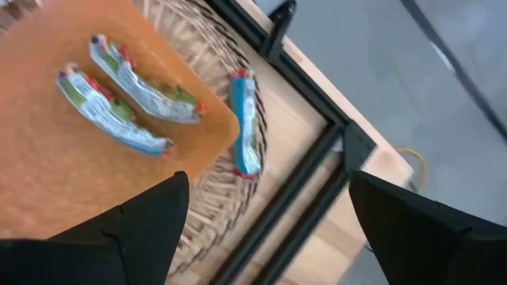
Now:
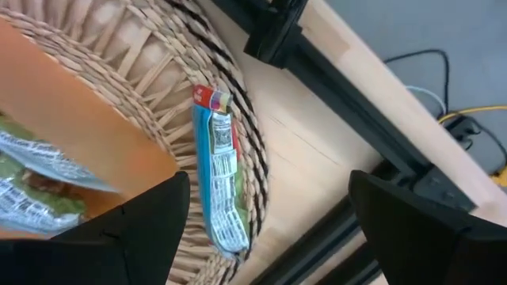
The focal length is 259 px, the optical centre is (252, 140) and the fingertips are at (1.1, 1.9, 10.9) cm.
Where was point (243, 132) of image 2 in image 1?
[254, 101]
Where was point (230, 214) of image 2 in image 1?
[248, 150]
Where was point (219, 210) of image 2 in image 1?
[244, 142]
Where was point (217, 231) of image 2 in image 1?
[243, 157]
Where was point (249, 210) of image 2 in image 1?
[256, 154]
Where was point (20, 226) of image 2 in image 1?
[133, 143]
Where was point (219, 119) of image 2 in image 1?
[249, 82]
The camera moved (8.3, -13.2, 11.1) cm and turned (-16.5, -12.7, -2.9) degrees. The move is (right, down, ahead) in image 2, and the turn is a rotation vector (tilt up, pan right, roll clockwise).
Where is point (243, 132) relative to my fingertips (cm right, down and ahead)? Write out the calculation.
In image 1: (254, 101)
Lens distortion: small
With the camera's turn undone = (254, 101) rotated by (16.5, 12.7, 2.9) degrees = (320, 18)
Disparity in y = 18 - 132 = -114 px
Pixels from centre = 18 - 140 = -122 px
Depth = (focal length · move down - pixels from centre · move ahead) / disparity = (259 · (-13.2) - (-122) · 11.1) / (-114) = (-3418.8 - (-1354.2)) / (-114) = -2064.6 / (-114) = 18.1 cm
Right of the camera = (x - centre x) · depth / focal length = (243 - 252) · 18.1 / 259 = -0.6 cm
Down from the camera = (y - centre y) · depth / focal length = (132 - 140) · 18.1 / 259 = -0.6 cm
From the fingertips = (right, down, depth) - fingertips = (-0.6, -0.6, 18.1) - (1.1, 1.9, 10.9) = (-1.7, -2.5, 7.2) cm
Between the fingers? no
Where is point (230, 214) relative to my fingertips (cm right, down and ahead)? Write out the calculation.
In image 1: (248, 150)
Lens distortion: small
With the camera's turn undone = (248, 150) rotated by (16.5, 12.7, 2.9) degrees = (309, 74)
Disparity in y = 74 - 214 = -140 px
Pixels from centre = 74 - 140 = -66 px
Depth = (focal length · move down - pixels from centre · move ahead) / disparity = (259 · (-13.2) - (-66) · 11.1) / (-140) = (-3418.8 - (-732.6)) / (-140) = -2686.2 / (-140) = 19.2 cm
Right of the camera = (x - centre x) · depth / focal length = (230 - 252) · 19.2 / 259 = -1.6 cm
Down from the camera = (y - centre y) · depth / focal length = (214 - 140) · 19.2 / 259 = 5.5 cm
From the fingertips = (right, down, depth) - fingertips = (-1.6, 5.5, 19.2) - (1.1, 1.9, 10.9) = (-2.7, 3.6, 8.3) cm
Between the fingers? no
